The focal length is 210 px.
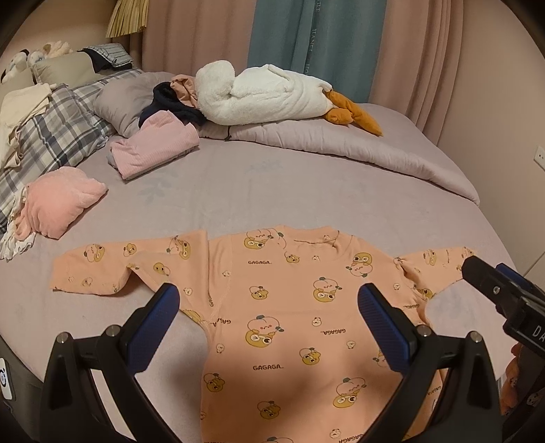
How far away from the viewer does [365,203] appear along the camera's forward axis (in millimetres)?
483

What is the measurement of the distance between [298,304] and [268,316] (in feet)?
0.148

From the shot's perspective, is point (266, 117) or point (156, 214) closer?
point (156, 214)

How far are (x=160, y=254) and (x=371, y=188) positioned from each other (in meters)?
0.527

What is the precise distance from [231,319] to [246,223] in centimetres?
18.4

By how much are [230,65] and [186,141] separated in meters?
0.312

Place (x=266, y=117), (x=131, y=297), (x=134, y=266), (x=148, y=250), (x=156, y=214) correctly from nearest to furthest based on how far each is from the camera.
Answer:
(x=134, y=266)
(x=131, y=297)
(x=148, y=250)
(x=156, y=214)
(x=266, y=117)

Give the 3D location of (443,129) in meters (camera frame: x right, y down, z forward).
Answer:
(1.326, -0.722, 1.143)

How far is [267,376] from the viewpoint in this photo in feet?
0.640

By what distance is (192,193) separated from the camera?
432 mm

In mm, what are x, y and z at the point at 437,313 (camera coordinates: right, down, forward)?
(294, 162, 268)

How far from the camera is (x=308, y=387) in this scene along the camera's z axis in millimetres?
187

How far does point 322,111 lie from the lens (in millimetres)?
728

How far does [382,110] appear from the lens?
1.060 m

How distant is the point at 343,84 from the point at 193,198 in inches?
47.92

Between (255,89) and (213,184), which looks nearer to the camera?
(213,184)

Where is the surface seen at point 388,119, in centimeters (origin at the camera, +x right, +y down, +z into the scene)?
(65.6, -57.7, 97.5)

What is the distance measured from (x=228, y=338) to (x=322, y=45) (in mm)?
1429

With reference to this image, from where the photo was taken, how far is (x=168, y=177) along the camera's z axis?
467mm

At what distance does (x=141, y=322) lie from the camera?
6.9 centimetres

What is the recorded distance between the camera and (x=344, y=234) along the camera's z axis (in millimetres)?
362

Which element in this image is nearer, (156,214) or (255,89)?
(156,214)

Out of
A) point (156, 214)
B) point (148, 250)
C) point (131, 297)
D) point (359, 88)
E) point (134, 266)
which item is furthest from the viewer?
point (359, 88)
